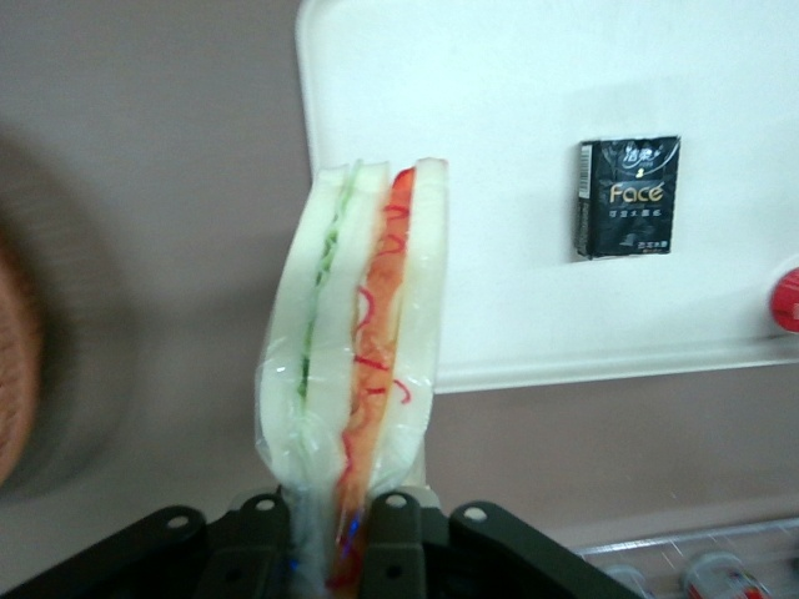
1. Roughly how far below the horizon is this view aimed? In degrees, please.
75
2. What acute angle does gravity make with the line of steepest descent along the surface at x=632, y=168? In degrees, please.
87
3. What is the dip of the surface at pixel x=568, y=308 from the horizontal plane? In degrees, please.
1
